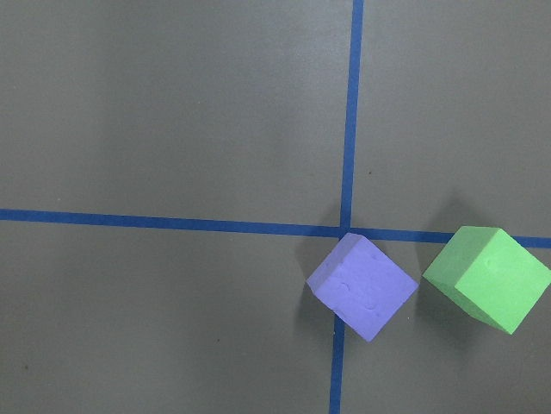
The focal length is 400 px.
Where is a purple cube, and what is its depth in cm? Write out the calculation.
Pixel: (362, 285)
Edges: (328, 255), (393, 314)
Size in the image = √((393 - 328)² + (314 - 255)²) = 88 px
True size ≈ 7.3 cm
Distance = focal length × true size / size in the image = 400 × 7.3 / 88 = 33.2 cm
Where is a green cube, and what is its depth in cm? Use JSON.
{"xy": [487, 278], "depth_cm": 31.1}
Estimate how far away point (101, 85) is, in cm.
36.2
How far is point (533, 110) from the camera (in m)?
0.376
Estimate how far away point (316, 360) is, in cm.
36.5
